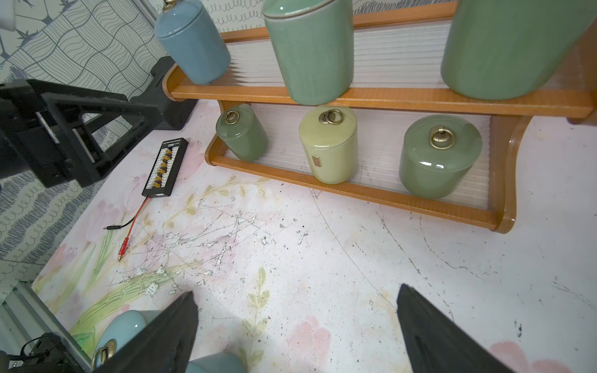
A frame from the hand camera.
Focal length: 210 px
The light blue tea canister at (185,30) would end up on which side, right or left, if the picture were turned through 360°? left
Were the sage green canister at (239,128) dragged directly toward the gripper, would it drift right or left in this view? right
